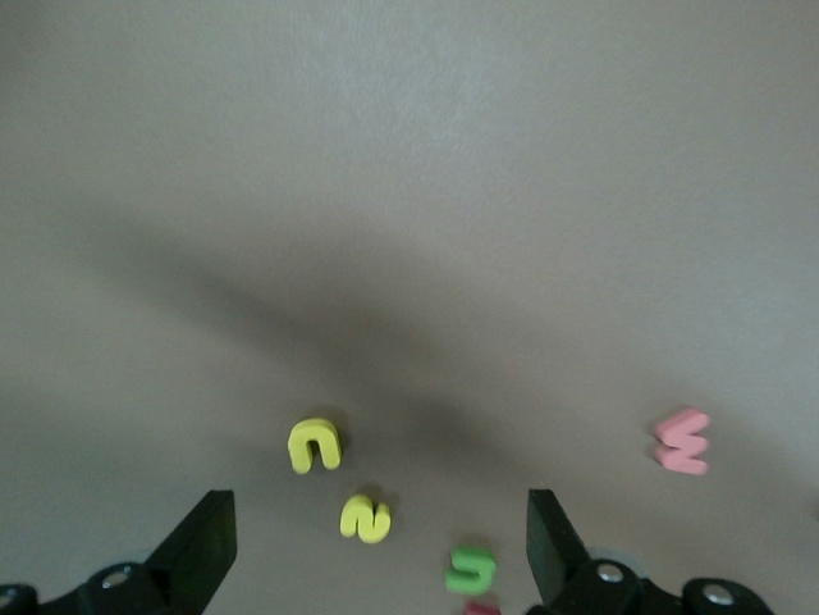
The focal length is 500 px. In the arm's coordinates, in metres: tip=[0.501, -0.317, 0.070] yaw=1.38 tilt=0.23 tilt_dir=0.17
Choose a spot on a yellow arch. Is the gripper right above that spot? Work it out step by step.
Yellow arch: at (315, 428)
Going straight down, the gripper lands at: (378, 394)
Gap right in the image ~ -0.030 m
Gap up in the image ~ -0.013 m
Image right, in the arm's axes = (cos(yaw), sin(yaw)) = (cos(1.38), sin(1.38)) = (0.190, 0.982)
Image up, in the arm's axes = (-sin(yaw), cos(yaw)) = (-0.982, 0.190)
Move = gap right * image right + gap up * image up = -0.030 * (0.190, 0.982) + (-0.013) * (-0.982, 0.190) = (0.007, -0.032) m
Target = tip + move = (0.501, -0.317) + (0.007, -0.032) = (0.508, -0.349) m
Length of the move = sqrt(0.007**2 + (-0.032)**2) = 0.033 m
Lined up (within 0.02 m)? 0.033 >= 0.02, so no
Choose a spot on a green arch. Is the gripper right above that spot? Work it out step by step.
Green arch: at (471, 566)
Going straight down, the gripper lands at: (378, 394)
Gap right in the image ~ 0.046 m
Gap up in the image ~ -0.100 m
Image right, in the arm's axes = (cos(yaw), sin(yaw)) = (cos(1.38), sin(1.38)) = (0.190, 0.982)
Image up, in the arm's axes = (-sin(yaw), cos(yaw)) = (-0.982, 0.190)
Move = gap right * image right + gap up * image up = 0.046 * (0.190, 0.982) + (-0.100) * (-0.982, 0.190) = (0.107, 0.026) m
Target = tip + move = (0.501, -0.317) + (0.107, 0.026) = (0.608, -0.291) m
Length of the move = sqrt(0.107**2 + 0.026**2) = 0.110 m
Lined up (within 0.02 m)? 0.110 >= 0.02, so no
